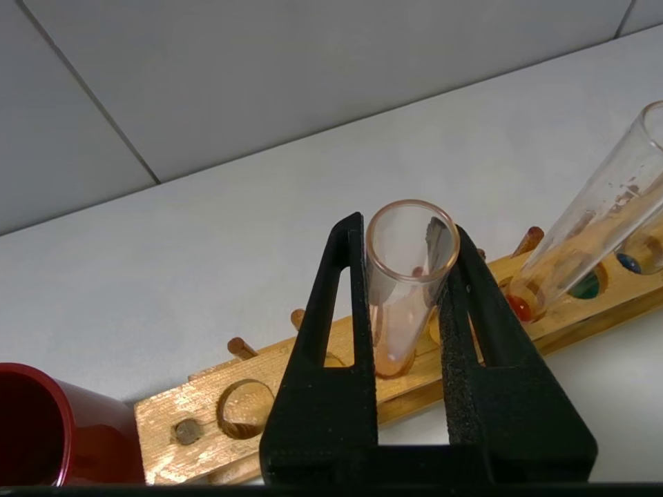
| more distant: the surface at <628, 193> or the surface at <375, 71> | surface at <375, 71> |
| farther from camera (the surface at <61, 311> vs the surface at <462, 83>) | surface at <462, 83> |
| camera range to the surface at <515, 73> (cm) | 36.4 |
